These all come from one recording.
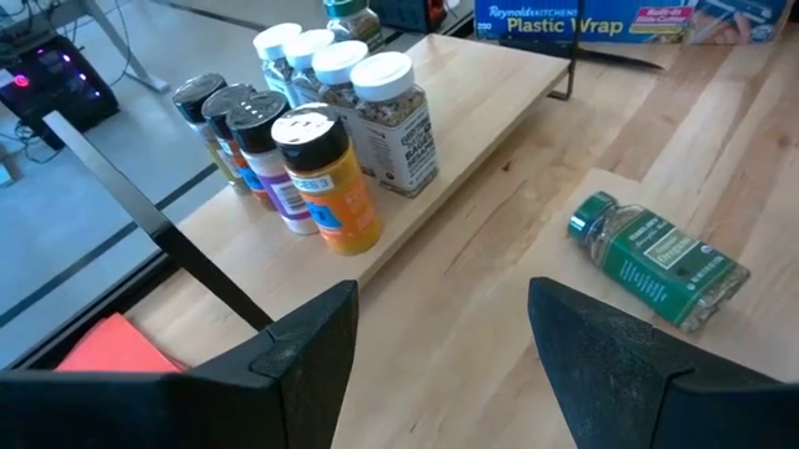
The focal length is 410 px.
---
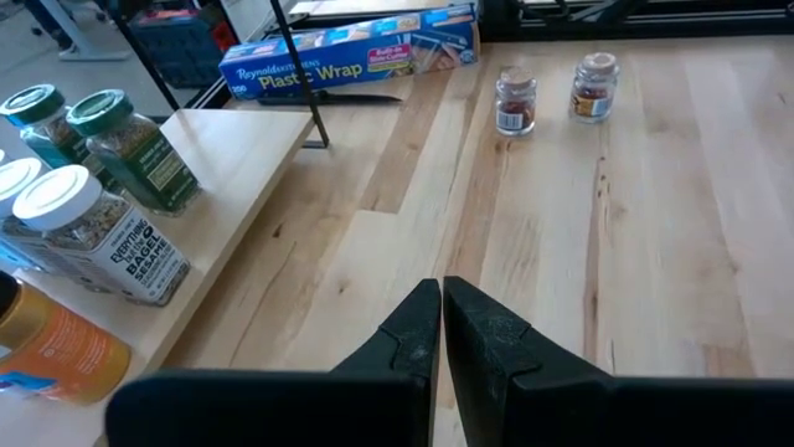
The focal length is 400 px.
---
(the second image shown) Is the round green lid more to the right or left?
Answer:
left
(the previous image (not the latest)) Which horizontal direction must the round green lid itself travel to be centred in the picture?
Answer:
left
